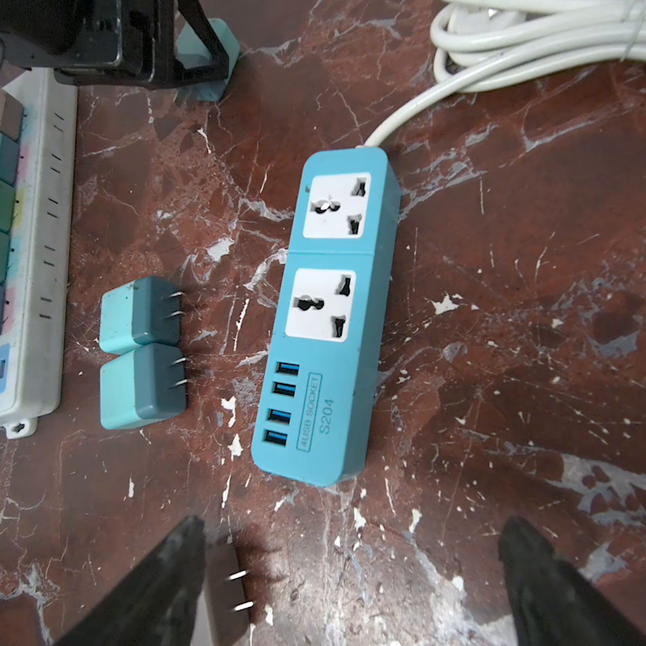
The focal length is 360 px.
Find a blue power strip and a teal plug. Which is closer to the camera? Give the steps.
Blue power strip: at (309, 445), depth ≈ 16.9 cm
Teal plug: at (144, 380), depth ≈ 21.7 cm
Depths: 16.9 < 21.7
Answer: blue power strip
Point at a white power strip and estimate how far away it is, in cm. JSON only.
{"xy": [7, 373], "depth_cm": 25.8}
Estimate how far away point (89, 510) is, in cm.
24.6
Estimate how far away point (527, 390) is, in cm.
17.0
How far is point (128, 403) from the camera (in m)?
0.22
